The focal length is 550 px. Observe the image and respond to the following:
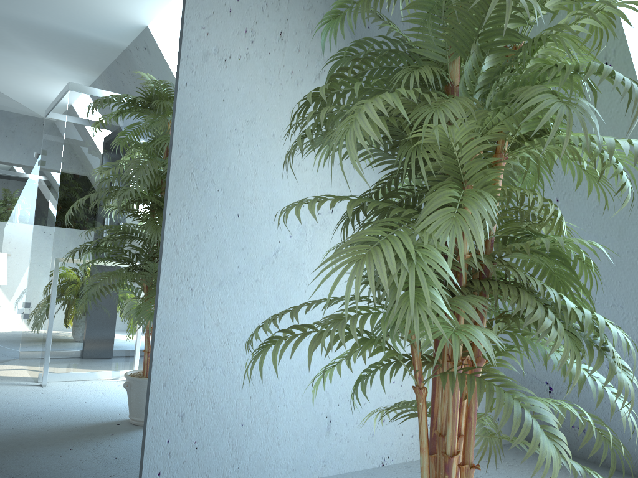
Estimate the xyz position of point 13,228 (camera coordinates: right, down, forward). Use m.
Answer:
(-0.96, -0.03, 1.74)

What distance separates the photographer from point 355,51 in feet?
5.21

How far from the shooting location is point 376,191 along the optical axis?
4.84ft

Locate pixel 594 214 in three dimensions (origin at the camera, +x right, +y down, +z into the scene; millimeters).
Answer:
(1048, -94, 2106)

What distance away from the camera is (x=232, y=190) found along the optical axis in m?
2.16

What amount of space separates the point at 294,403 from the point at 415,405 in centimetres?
94

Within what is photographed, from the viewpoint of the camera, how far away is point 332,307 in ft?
7.98

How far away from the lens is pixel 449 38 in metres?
1.26

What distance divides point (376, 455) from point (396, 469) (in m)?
0.11

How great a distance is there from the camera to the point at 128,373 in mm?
1939

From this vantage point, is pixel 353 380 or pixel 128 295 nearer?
pixel 128 295

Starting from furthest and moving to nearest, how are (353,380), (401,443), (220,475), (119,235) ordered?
(401,443), (353,380), (220,475), (119,235)

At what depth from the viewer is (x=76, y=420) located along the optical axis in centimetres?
184

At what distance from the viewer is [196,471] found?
206cm

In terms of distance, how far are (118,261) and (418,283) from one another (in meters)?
1.28

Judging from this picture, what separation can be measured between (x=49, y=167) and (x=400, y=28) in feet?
4.79

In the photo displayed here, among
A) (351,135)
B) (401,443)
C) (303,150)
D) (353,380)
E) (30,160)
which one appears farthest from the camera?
(401,443)

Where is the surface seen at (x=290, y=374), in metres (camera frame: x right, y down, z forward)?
(-0.12, 0.56, 2.30)

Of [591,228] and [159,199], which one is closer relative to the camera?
[159,199]

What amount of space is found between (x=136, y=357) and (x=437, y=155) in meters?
1.32

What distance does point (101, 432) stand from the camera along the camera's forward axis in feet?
6.18

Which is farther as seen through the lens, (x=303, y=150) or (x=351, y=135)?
(x=303, y=150)

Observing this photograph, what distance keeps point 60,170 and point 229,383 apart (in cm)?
99
